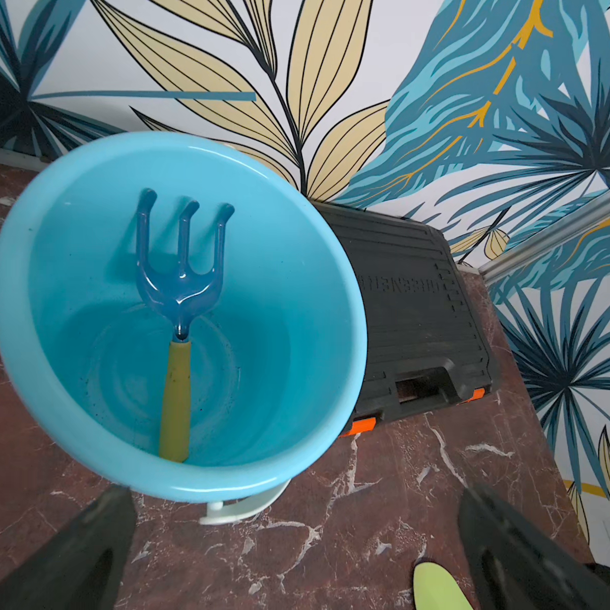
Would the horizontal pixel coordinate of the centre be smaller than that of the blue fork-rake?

no

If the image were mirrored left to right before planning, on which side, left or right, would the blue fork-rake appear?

right

